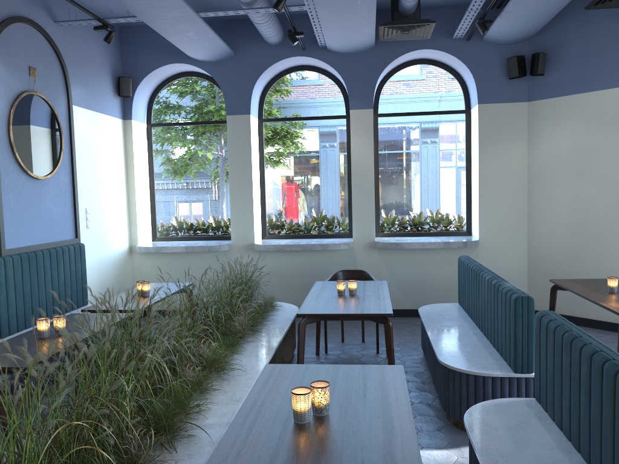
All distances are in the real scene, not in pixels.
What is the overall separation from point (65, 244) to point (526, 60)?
5763mm

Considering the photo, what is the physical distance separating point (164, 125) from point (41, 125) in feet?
7.88

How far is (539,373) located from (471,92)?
4.90 m

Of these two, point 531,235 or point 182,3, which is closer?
point 182,3

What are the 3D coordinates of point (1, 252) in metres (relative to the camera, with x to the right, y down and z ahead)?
(-2.71, 0.18, 4.71)

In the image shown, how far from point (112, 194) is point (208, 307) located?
3.46m

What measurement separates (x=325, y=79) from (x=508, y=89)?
2.37 m

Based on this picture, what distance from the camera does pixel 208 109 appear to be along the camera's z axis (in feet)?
24.8

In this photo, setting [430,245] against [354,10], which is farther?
[430,245]

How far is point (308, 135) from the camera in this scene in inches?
292

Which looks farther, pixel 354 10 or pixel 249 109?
pixel 249 109

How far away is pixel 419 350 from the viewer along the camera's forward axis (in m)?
5.47

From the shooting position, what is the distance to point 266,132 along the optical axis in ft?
24.5

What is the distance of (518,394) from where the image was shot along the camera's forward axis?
3445 mm

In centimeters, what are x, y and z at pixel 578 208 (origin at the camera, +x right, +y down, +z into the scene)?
(311, -28, 620)

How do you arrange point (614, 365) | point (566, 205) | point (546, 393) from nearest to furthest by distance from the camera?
point (614, 365) → point (546, 393) → point (566, 205)

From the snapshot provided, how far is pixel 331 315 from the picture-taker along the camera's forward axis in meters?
3.89

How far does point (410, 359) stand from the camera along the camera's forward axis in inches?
204

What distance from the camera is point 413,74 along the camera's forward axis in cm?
720

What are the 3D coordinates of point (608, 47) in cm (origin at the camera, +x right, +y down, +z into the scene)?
(325, -201, 584)

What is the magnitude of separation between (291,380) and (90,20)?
475 centimetres

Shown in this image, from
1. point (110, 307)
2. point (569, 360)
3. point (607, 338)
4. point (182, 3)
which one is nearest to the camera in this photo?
point (569, 360)

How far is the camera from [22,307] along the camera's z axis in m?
4.89
